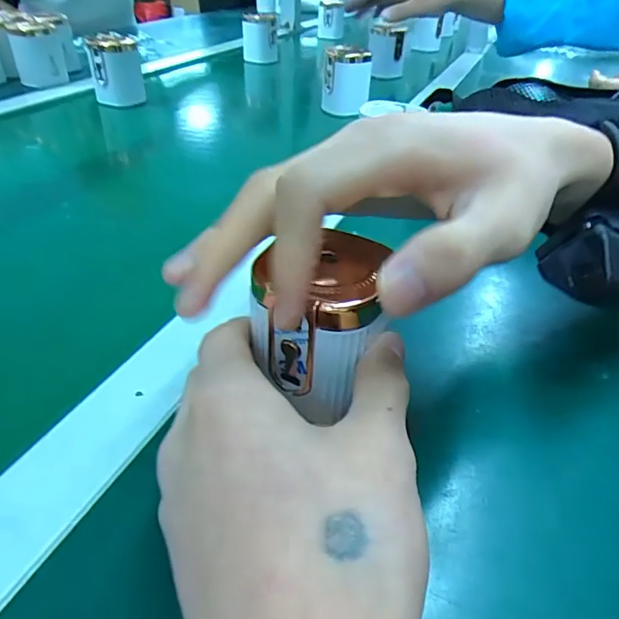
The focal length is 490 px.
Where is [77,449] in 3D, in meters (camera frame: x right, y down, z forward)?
(-0.098, 0.059, 0.208)

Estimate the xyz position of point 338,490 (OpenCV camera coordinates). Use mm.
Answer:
(8, 47, 128)

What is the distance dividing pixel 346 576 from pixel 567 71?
1213 millimetres

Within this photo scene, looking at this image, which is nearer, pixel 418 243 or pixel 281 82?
pixel 418 243

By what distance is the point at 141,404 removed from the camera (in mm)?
229

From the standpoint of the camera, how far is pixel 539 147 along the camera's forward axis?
0.195 metres

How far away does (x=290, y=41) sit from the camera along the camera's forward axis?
1125mm

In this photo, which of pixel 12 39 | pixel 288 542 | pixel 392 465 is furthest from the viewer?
pixel 12 39

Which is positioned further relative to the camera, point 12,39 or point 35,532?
point 12,39

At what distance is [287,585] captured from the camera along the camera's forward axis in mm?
110

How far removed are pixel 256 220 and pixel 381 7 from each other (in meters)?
0.683

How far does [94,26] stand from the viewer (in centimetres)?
113.5

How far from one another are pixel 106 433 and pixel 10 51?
2.176 feet

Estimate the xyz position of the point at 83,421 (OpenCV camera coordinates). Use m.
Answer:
(-0.101, 0.050, 0.220)

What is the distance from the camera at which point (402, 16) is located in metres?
0.689

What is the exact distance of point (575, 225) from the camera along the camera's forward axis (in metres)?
0.237

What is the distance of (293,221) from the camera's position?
0.516 ft

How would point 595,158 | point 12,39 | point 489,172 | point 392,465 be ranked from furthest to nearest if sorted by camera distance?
point 12,39 → point 595,158 → point 489,172 → point 392,465

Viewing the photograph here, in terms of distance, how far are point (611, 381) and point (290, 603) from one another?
22.3 cm

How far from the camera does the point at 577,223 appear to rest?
23.7 cm

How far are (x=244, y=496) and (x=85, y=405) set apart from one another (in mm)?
133

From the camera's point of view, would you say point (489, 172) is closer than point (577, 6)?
Yes

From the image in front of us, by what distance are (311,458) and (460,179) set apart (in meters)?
0.109
